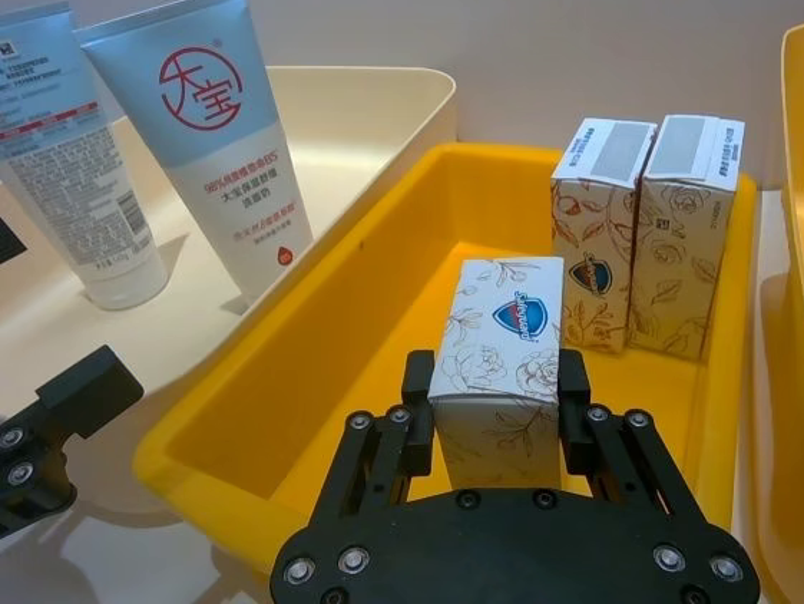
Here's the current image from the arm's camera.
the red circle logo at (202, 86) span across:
0.03 m.
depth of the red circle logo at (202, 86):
0.27 m.
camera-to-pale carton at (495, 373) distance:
0.16 m.
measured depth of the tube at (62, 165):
0.31 m.
